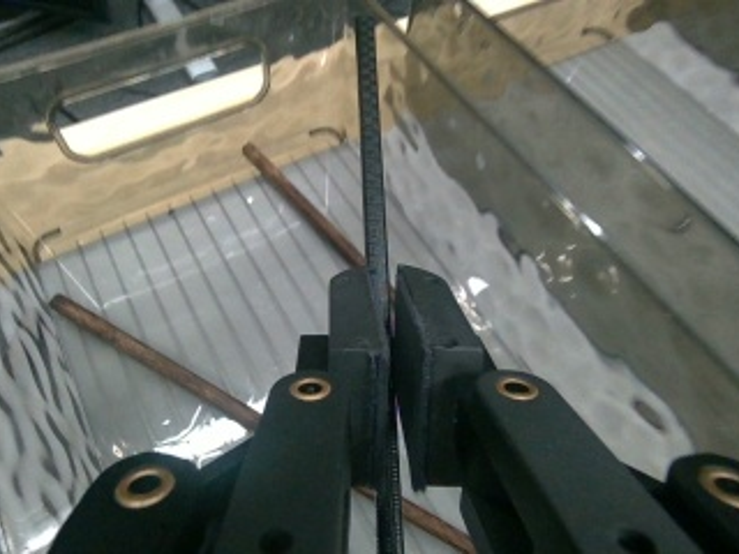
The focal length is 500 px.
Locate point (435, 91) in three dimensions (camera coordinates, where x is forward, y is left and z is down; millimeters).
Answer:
(171, -22, -63)

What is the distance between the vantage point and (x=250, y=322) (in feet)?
0.644

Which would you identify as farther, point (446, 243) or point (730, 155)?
point (730, 155)

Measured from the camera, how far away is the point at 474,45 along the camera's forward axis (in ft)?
0.630

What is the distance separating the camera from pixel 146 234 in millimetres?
212

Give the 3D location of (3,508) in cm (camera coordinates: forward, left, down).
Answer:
(9.7, 7.4, 4.7)

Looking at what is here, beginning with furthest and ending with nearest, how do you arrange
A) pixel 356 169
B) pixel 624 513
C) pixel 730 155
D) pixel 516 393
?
1. pixel 730 155
2. pixel 356 169
3. pixel 516 393
4. pixel 624 513

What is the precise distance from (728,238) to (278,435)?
13.8 cm

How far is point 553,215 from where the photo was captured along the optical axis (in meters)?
0.149

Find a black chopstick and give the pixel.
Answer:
[370,139]

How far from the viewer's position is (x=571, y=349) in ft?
0.549

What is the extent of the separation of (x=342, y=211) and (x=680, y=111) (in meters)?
0.194

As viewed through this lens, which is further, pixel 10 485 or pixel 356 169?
pixel 356 169

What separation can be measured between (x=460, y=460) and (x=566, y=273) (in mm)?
93

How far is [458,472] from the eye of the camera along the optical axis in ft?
0.262

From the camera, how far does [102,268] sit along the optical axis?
0.662 ft

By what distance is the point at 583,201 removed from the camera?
0.179m

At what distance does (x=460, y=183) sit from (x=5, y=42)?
153.0 cm
